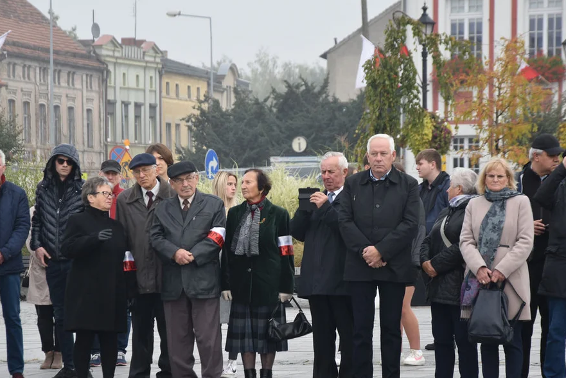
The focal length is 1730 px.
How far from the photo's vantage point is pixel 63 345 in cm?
1582

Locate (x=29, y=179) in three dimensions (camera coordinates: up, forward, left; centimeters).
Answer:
(21, 3873, 568)

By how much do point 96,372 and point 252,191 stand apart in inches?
141

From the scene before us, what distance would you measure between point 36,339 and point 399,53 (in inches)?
741

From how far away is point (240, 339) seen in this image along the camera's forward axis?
45.6ft

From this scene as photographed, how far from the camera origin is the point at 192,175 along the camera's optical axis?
46.3 feet

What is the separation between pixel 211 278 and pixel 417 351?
3553 millimetres

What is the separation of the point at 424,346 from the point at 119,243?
5.59m

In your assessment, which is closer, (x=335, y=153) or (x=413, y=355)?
(x=335, y=153)

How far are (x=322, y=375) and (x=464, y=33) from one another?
171 feet

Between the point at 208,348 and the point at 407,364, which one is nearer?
the point at 208,348

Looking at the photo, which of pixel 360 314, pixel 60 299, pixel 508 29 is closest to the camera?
pixel 360 314

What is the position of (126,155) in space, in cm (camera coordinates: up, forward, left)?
(83, 4322, 391)

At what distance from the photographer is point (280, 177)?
113ft

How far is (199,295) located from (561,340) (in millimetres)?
2849

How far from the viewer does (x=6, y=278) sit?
51.2ft

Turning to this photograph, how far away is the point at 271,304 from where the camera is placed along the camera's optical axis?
13.8m

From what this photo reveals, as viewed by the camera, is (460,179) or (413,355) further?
(413,355)

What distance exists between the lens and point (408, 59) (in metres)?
38.5

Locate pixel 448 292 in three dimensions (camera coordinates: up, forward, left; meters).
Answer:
(-0.78, 13.06, -1.25)

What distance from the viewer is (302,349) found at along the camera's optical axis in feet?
63.1

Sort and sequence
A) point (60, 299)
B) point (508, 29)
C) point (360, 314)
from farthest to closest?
point (508, 29), point (60, 299), point (360, 314)

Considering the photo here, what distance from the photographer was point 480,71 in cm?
5256
